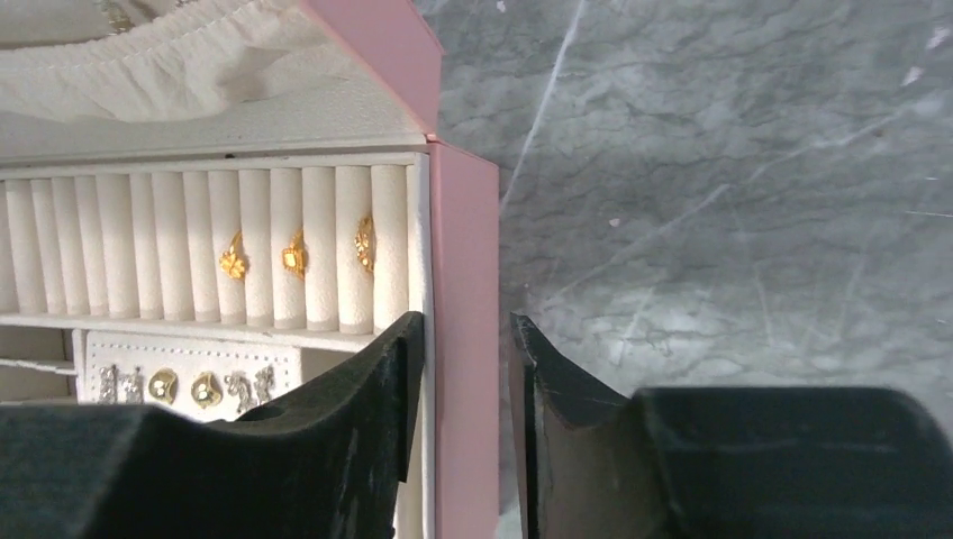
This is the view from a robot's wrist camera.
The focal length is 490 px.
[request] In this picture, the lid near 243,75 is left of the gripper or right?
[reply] Left.
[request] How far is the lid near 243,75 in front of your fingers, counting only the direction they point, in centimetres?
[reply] 4.2 centimetres.
